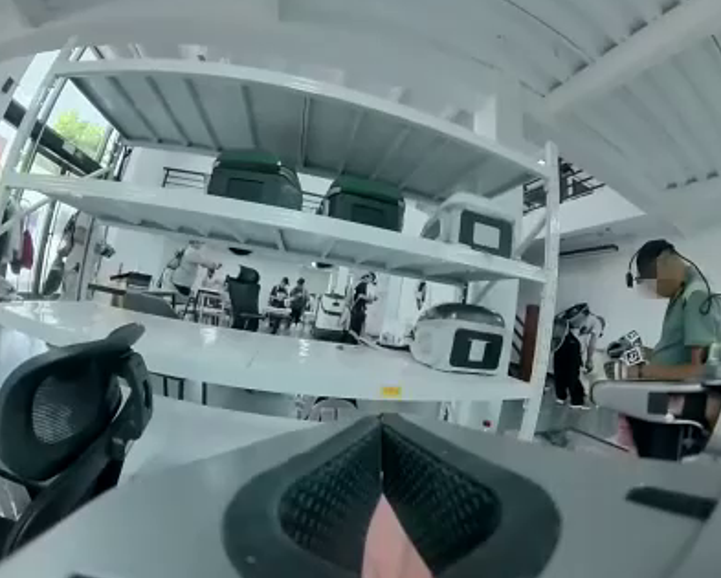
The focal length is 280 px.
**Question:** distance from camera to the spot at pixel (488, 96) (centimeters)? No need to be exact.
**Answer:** 145 cm

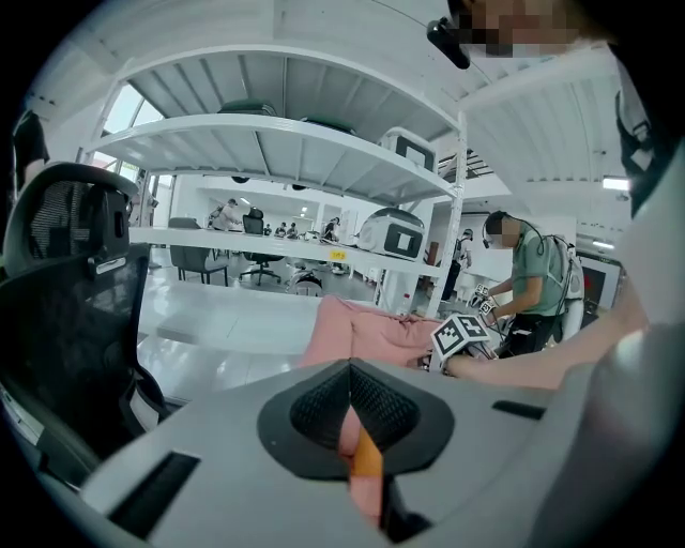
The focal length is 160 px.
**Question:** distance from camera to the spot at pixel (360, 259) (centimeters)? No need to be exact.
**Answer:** 60 cm

